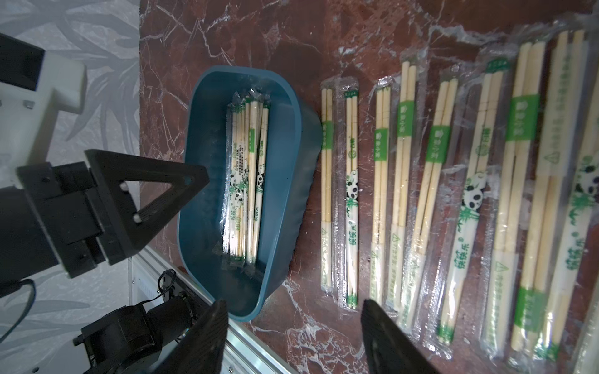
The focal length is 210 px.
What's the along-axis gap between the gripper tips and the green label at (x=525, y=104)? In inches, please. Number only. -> 3.3
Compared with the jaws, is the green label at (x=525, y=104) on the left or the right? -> right
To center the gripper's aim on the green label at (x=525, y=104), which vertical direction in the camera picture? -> up
